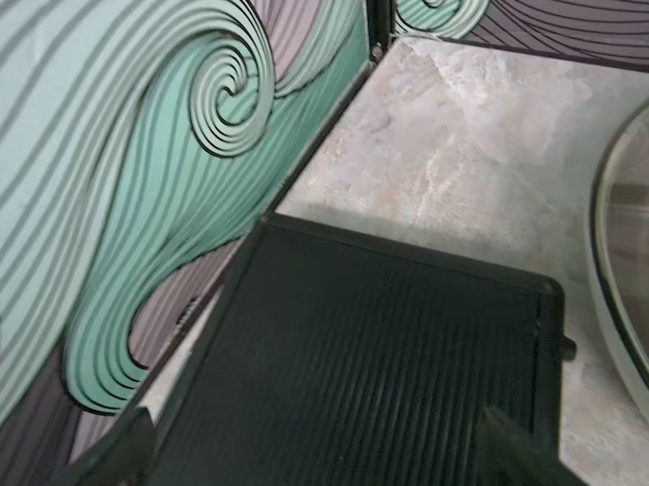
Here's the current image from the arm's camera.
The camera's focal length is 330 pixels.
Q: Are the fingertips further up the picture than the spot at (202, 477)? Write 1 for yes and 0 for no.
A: 1.
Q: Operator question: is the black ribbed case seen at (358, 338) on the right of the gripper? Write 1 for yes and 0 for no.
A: 1
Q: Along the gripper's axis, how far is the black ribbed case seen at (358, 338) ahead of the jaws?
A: Something like 9.9 centimetres.
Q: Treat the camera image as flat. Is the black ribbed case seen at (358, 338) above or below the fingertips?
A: The black ribbed case seen at (358, 338) appears above the fingertips in the camera image.
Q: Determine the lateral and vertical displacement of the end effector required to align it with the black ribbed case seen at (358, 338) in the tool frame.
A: Shift 2.9 centimetres right and 6.7 centimetres down.
